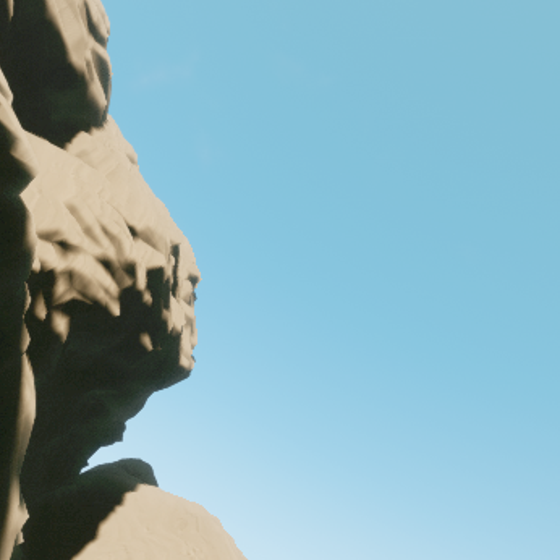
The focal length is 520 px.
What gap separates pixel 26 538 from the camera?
96.6 feet

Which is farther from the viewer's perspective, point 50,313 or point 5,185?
point 50,313

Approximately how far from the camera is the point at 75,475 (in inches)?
1548

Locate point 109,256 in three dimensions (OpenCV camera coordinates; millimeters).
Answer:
(-11241, -1502, 32922)

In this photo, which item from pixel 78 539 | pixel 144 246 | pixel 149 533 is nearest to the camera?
pixel 78 539

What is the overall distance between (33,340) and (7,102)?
12.6 meters

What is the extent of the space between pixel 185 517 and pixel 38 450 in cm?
1164

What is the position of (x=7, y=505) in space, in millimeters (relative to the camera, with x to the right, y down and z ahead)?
(-12965, 10659, 23488)

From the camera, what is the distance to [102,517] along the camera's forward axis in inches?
1316

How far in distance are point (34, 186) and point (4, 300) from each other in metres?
10.3

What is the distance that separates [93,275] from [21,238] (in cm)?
1008

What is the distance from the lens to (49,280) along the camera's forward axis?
90.7ft

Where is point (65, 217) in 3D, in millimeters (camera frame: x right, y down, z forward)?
(-12833, -3669, 29875)

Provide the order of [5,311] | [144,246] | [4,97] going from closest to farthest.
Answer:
[4,97] < [5,311] < [144,246]

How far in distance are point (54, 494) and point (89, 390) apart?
7495mm

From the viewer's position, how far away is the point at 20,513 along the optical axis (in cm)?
2414

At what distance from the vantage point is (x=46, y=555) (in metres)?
29.6

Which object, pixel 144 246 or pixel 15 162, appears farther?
pixel 144 246

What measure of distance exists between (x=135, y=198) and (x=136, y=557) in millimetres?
25534

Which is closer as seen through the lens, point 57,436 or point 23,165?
point 23,165

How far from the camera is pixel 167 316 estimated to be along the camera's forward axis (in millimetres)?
43036

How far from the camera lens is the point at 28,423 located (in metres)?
24.7

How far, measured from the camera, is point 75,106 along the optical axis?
43939 mm
